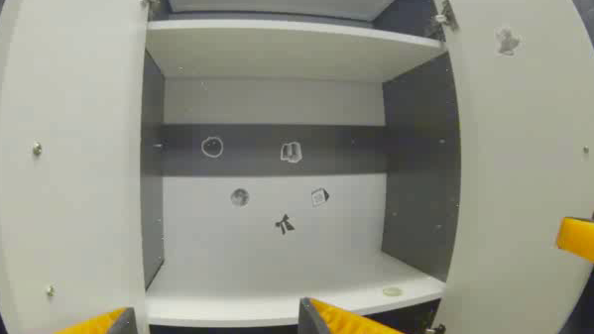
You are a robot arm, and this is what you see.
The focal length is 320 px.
camera range to the spot at (154, 174) = 48 centimetres
camera range to the shoe cabinet at (283, 53) = 49 centimetres
camera range to the spot at (241, 58) = 51 centimetres
camera range to the spot at (395, 55) = 51 centimetres
camera range to the spot at (425, 41) = 46 centimetres
camera range to the spot at (303, 119) = 62 centimetres
depth of the spot at (209, 244) = 57 centimetres
camera-to-spot at (178, 235) distance = 55 centimetres
